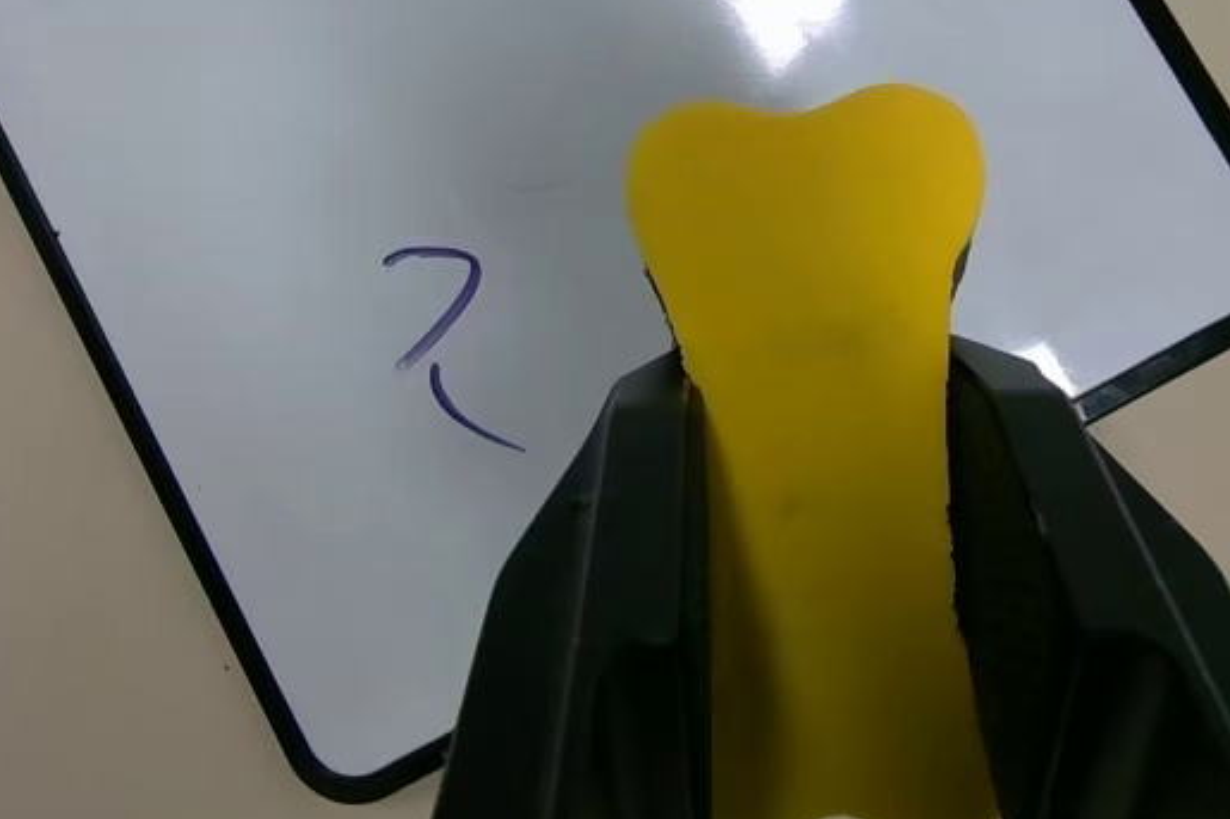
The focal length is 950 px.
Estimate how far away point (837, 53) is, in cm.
16.4
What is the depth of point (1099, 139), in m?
0.162
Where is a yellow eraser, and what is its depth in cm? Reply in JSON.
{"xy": [801, 235], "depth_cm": 8.3}
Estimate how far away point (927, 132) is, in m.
0.085
